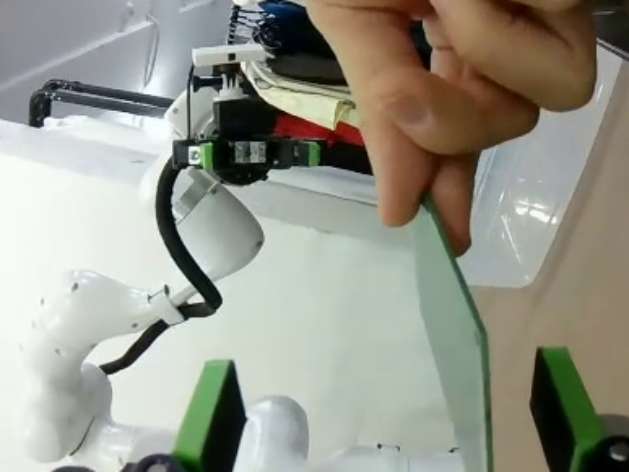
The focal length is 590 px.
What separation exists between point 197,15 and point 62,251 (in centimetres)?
358.3

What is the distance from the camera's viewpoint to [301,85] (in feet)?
5.678

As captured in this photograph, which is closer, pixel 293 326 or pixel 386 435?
pixel 293 326

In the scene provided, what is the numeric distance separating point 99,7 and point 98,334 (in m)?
2.926

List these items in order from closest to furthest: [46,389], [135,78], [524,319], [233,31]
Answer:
[524,319]
[46,389]
[233,31]
[135,78]

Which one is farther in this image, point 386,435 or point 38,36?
point 38,36

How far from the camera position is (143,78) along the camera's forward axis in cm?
408.3

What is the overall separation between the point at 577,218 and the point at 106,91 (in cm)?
196.5

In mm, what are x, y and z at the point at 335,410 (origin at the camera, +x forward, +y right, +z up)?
(2169, 72, -667)

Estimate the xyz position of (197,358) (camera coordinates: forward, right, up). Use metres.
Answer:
(2.127, -0.440, -0.457)

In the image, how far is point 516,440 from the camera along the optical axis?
0.487 meters

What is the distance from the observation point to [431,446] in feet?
7.250

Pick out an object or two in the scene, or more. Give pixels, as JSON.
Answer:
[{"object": "PCB", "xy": [459, 352]}]

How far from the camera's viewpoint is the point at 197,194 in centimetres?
70.3

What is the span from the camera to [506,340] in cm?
56.9

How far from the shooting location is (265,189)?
1988mm

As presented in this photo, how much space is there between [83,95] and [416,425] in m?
1.780

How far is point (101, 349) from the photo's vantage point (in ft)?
7.132
